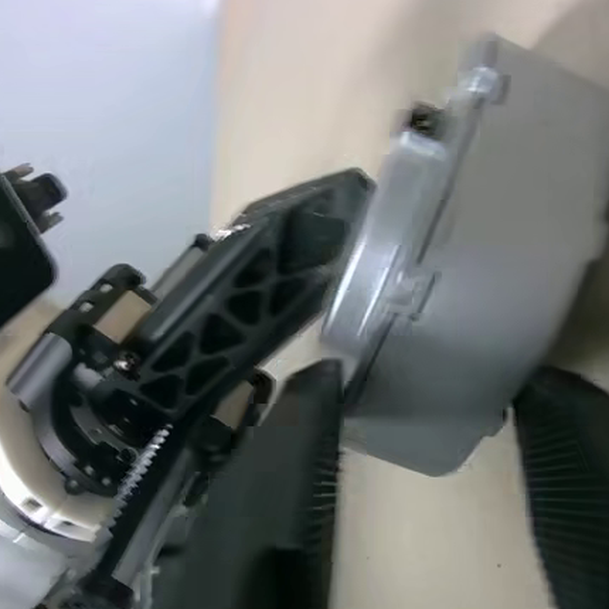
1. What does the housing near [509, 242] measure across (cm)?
3.2 centimeters
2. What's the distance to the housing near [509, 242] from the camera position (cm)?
7.7 centimeters
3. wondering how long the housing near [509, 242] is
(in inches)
2.7 inches
